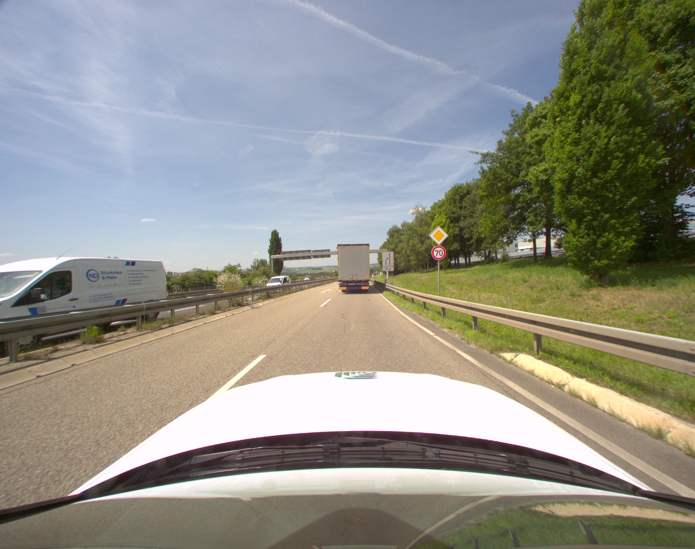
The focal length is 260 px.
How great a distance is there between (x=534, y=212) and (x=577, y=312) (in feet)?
41.8

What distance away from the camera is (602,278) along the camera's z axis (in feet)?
29.2

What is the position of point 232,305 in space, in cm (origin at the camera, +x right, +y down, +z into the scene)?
(-583, 154, 1266)

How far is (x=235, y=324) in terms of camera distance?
8.51 metres

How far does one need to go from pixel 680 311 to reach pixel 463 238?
3781 centimetres

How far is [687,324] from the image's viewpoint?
5.47 m

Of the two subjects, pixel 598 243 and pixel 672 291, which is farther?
pixel 598 243

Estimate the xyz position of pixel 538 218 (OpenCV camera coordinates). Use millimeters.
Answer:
(12130, -3544, 16978)

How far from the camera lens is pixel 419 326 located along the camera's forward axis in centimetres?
744

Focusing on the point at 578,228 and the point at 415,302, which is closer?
the point at 578,228

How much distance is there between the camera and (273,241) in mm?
60882

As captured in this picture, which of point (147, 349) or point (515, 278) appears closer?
point (147, 349)

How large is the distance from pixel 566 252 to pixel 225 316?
1286 centimetres

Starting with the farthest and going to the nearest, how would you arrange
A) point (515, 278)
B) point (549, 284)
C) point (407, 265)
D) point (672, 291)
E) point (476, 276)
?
point (407, 265)
point (476, 276)
point (515, 278)
point (549, 284)
point (672, 291)

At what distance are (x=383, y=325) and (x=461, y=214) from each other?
34353 millimetres

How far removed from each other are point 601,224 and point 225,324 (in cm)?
1259

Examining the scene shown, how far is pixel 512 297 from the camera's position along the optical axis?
10932mm

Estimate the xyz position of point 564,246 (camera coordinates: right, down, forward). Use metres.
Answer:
(7.46, -0.92, 9.16)

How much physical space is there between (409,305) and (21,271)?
12522 mm

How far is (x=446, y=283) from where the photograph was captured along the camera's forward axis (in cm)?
2025

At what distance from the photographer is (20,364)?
4.41 metres

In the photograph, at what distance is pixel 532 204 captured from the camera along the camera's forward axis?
20.2 metres

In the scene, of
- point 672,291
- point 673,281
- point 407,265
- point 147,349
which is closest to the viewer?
point 147,349
